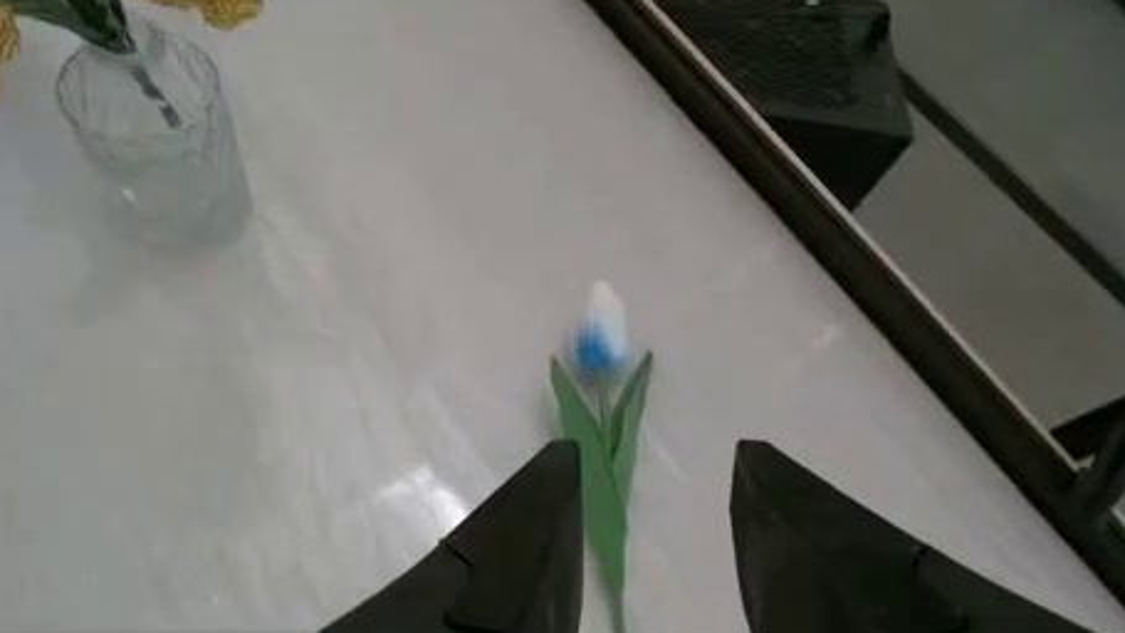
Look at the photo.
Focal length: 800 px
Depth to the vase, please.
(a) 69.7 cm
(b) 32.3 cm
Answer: b
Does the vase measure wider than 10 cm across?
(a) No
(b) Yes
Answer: a
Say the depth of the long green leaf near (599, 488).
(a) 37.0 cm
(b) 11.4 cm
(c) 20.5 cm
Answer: a
